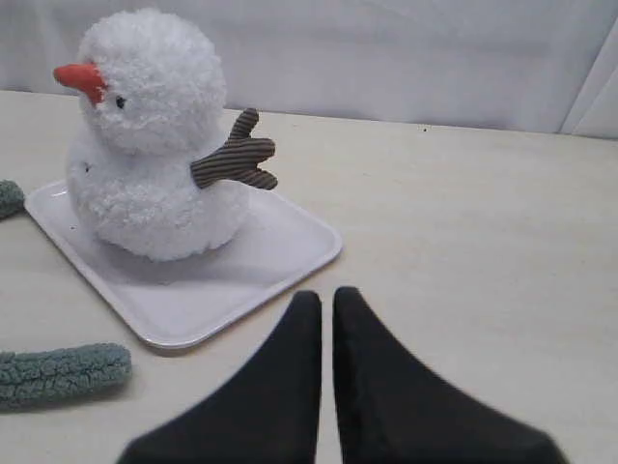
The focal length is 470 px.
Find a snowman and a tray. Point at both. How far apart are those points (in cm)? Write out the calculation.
Snowman: at (159, 183), depth ≈ 34.3 cm
Tray: at (177, 304), depth ≈ 36.5 cm
Gap in the image plane ≈ 9.1 cm
Depth gap = 36.5 − 34.3 = 2.2 cm
Distance = √(gap in the image plane² + depth gap²) = √(9.1² + 2.2²) = 9.4 cm
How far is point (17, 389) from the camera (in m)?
0.279
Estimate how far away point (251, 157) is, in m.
0.330
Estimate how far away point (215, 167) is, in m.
0.339
